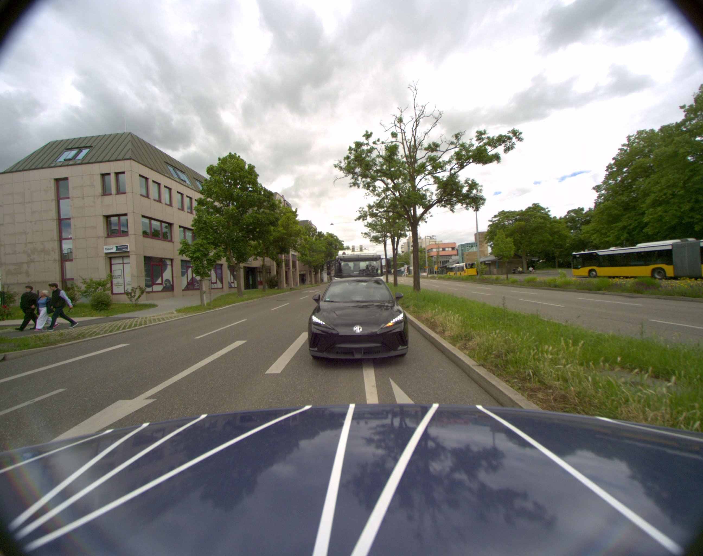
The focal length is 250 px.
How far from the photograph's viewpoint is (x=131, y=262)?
1913 centimetres

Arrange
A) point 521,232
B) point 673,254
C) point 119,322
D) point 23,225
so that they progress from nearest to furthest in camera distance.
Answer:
point 119,322 < point 673,254 < point 23,225 < point 521,232

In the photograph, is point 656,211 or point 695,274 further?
point 656,211

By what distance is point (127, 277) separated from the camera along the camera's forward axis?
19651 mm

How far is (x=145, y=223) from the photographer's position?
22.3m

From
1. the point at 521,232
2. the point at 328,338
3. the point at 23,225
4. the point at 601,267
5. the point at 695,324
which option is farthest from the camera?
the point at 521,232

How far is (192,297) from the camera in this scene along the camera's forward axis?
2292 centimetres

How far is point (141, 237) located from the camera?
773 inches

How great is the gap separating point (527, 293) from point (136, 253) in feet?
97.3

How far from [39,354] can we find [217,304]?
10.1m

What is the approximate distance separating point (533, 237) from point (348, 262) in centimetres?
4887

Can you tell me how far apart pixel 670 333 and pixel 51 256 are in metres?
35.0

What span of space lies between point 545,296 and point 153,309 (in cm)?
2467

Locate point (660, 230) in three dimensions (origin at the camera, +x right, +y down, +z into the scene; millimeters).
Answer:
(26859, -4348, 21584)

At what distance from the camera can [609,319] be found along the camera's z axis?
799 cm

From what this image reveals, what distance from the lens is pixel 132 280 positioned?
62.7ft

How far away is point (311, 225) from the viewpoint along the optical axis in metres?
54.2

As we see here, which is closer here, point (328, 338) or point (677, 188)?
point (328, 338)

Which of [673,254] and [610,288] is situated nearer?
[610,288]

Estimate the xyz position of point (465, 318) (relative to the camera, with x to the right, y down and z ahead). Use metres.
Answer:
(3.09, 1.03, 6.80)

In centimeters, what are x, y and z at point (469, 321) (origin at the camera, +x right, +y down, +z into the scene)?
(324, 114, 684)

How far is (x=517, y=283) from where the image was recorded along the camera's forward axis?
78.2ft

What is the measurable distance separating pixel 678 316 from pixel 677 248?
17.6m
